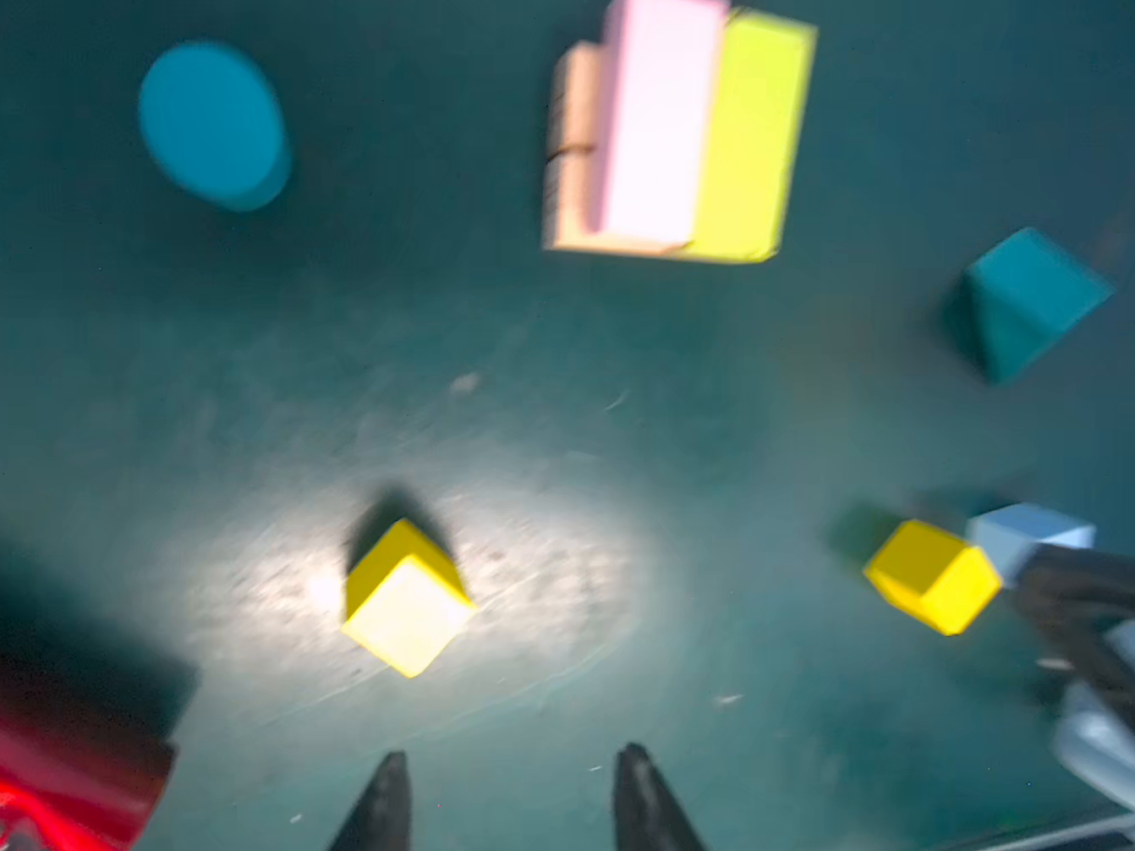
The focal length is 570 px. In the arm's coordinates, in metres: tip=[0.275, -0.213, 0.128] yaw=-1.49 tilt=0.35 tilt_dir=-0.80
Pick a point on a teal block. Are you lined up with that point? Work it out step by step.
Teal block: pixel (1039, 292)
Going straight down, the gripper lands at: (423, 543)
Gap right in the image ≈ 0.255 m
Gap up in the image ≈ 0.075 m
Image right, in the arm's axes = (cos(yaw), sin(yaw)) = (cos(-1.49), sin(-1.49)) = (0.081, -0.997)
Image up, in the arm's axes = (-sin(yaw), cos(yaw)) = (0.997, 0.081)
Move = gap right × image right + gap up × image up = 0.255 × (0.081, -0.997) + 0.075 × (0.997, 0.081) = (0.095, -0.248) m
Goal = tip + move = (0.275, -0.213) + (0.095, -0.248) = (0.370, -0.461) m
Distance to move = √(0.095² + (-0.248)²) = 0.266 m
Lined up (within 0.02 m)? 0.266 ≥ 0.02, so no
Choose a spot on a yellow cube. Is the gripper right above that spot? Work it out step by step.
Yellow cube: pixel (413, 605)
Going straight down, the gripper lands at: (423, 543)
Gap right in the image ≈ -0.004 m
Gap up in the image ≈ -0.016 m
Image right, in the arm's axes = (cos(yaw), sin(yaw)) = (cos(-1.49), sin(-1.49)) = (0.081, -0.997)
Image up, in the arm's axes = (-sin(yaw), cos(yaw)) = (0.997, 0.081)
Move = gap right × image right + gap up × image up = -0.004 × (0.081, -0.997) + (-0.016) × (0.997, 0.081) = (-0.016, 0.003) m
Goal = tip + move = (0.275, -0.213) + (-0.016, 0.003) = (0.259, -0.210) m
Distance to move = √((-0.016)² + 0.003²) = 0.016 m
Lined up (within 0.02 m)? 0.016 < 0.02, so yes
